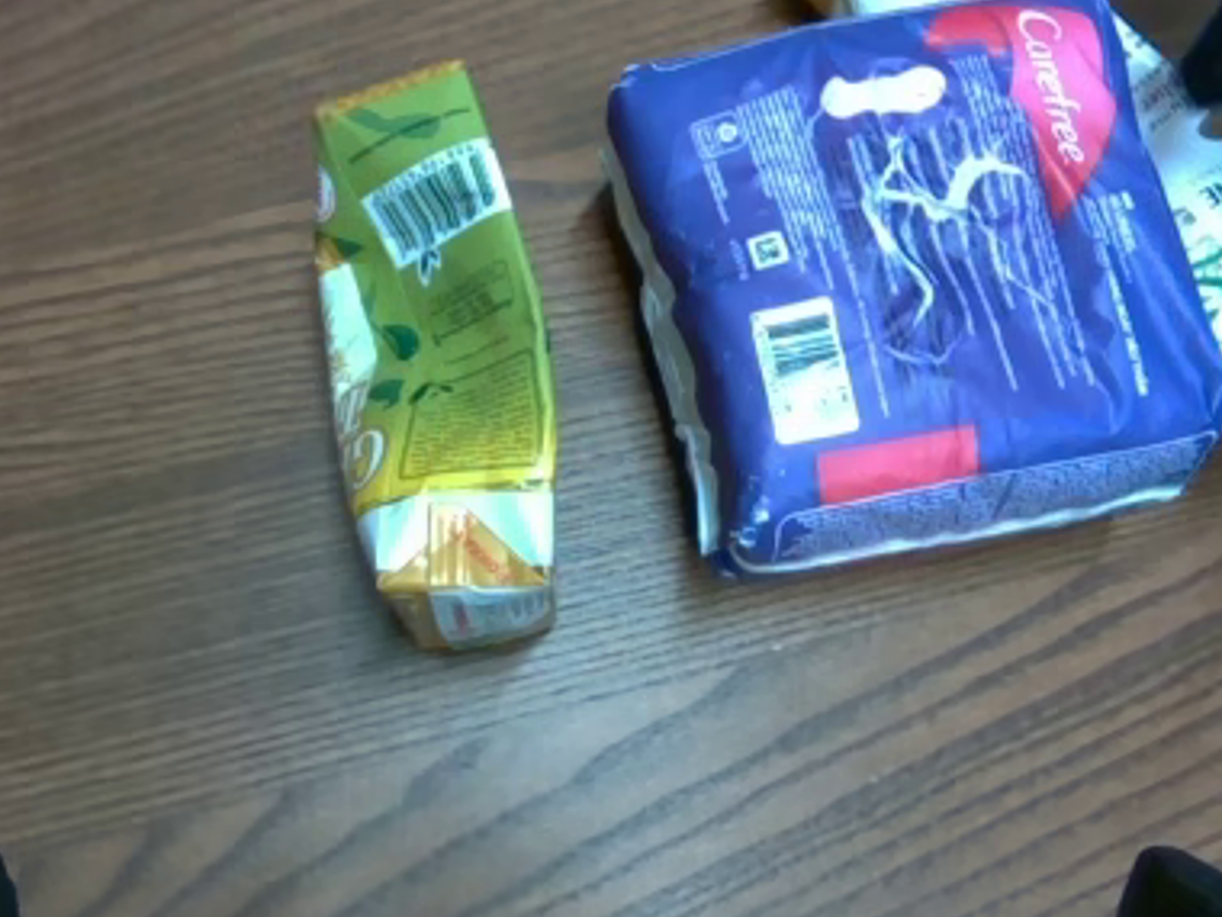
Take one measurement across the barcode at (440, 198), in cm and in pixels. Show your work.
Physical span ≈ 3.3 cm
Endpoints: (381, 234), (497, 165)
Span in pixels = √((497 - 381)² + (234 - 165)²) = 135 px
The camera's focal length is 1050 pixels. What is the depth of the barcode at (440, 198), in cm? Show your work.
Depth = focal length · physical span / span in pixels = 1050 · 3.3 / 135 = 25.7 cm
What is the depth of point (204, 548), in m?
0.28
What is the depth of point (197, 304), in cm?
29.8
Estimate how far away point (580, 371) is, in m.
0.30
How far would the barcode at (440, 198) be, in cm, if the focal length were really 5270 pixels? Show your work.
Depth = focal length · physical span / span in pixels = 5270 · 3.3 / 135 = 128.8 cm
